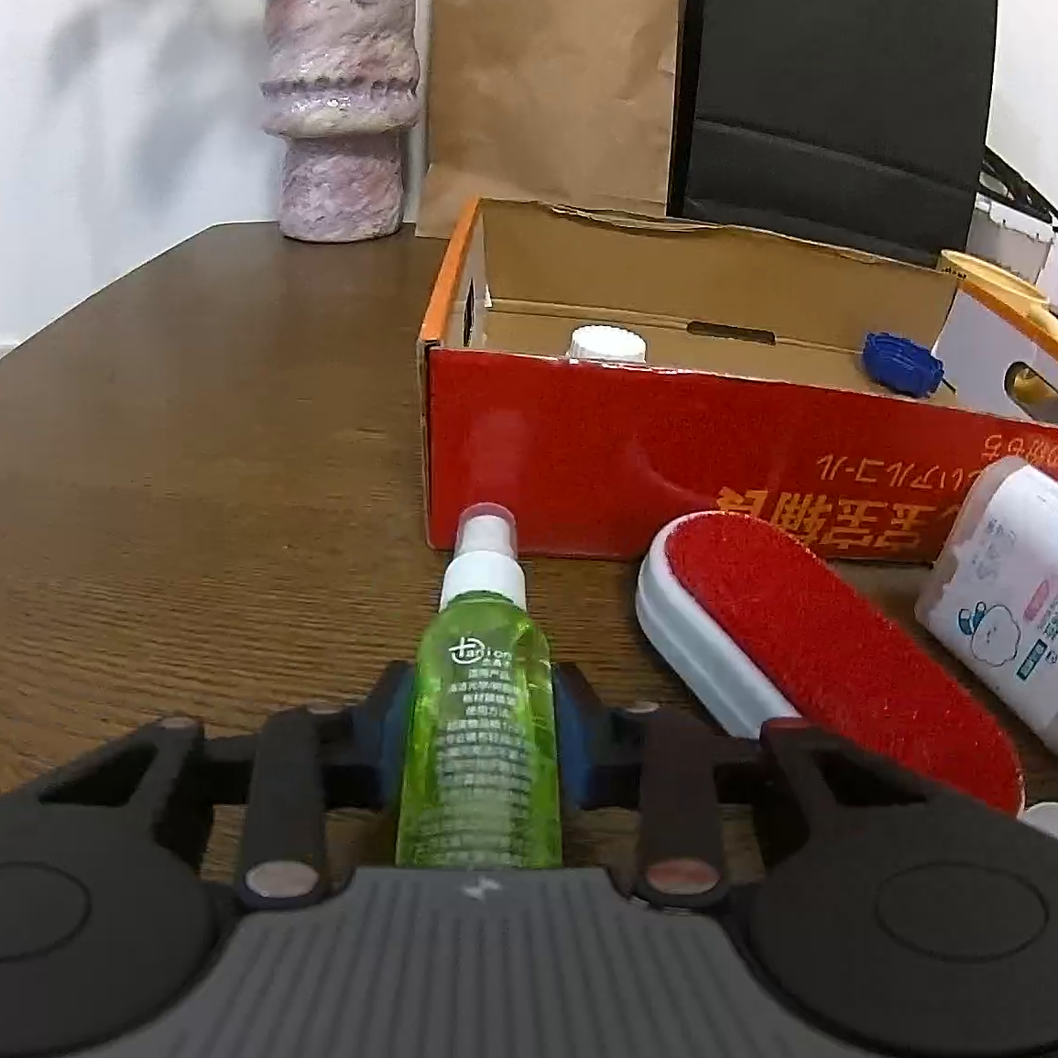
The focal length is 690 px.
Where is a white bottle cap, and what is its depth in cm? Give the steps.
Position in the image: (592, 340)
Opposite edges: (571, 340), (645, 346)
Apparent span = sqrt((645 - 571)^2 + (346 - 340)^2) = 74 px
Real span: about 3.7 cm
Depth = focal length * real span / apparent span = 690 * 3.7 / 74 = 34.5 cm
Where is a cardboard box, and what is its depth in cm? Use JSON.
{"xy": [755, 410], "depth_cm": 18.1}
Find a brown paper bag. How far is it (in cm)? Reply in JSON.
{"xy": [551, 50], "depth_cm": 45.8}
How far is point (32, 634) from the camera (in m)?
0.179
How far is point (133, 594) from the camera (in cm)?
19.8
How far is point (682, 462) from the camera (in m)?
0.193
